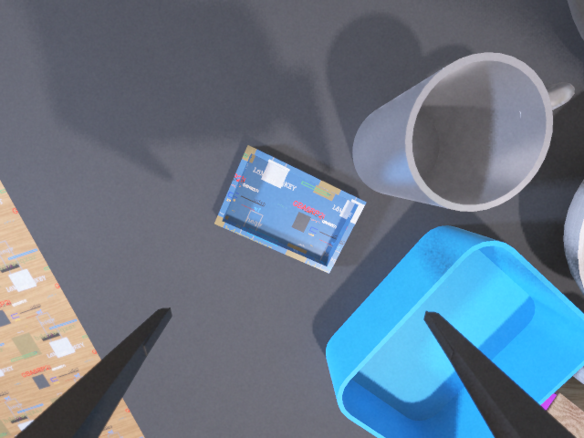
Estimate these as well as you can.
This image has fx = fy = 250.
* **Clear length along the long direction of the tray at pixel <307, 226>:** 3.2 inches
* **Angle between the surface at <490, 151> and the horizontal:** 90°
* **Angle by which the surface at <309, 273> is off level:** 0°
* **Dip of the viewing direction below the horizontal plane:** 79°
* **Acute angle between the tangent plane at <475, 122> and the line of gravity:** 0°
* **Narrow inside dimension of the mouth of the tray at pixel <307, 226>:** 2.0 inches
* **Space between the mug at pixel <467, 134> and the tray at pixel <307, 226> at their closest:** 0.4 inches
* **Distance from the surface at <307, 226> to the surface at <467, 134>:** 4.6 inches
